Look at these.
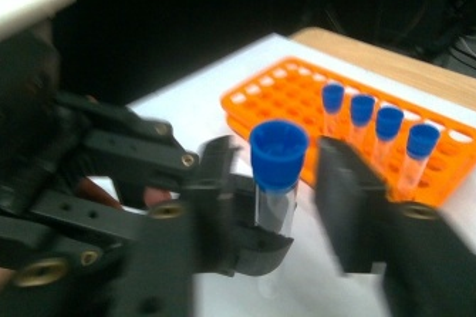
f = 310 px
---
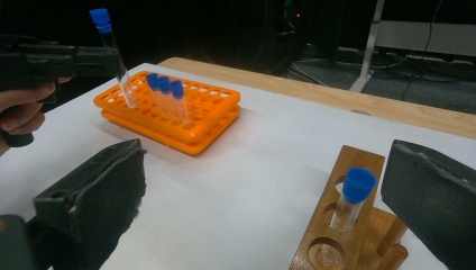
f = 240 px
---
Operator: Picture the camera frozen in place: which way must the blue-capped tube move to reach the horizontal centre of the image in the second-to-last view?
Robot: left
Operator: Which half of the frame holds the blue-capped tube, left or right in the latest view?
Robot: left
